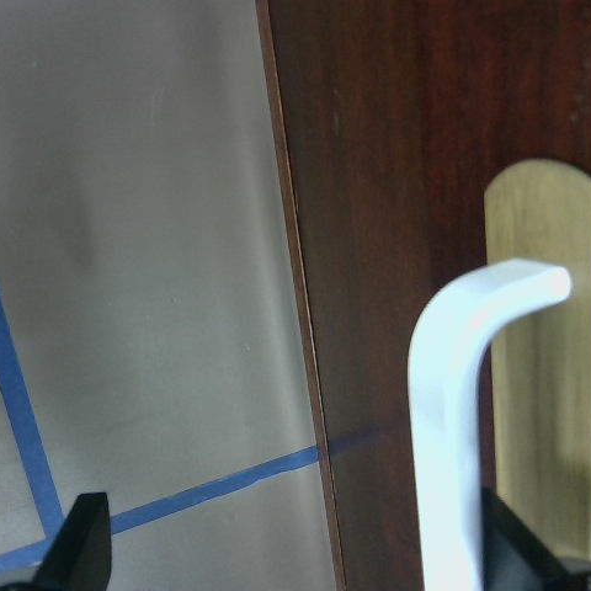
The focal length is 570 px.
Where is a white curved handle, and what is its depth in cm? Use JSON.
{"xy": [475, 304], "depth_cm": 11.3}
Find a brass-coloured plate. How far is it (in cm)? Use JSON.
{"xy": [549, 214], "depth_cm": 11.8}
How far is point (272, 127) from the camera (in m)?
0.26
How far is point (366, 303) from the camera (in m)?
0.22
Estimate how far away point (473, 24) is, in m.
0.13
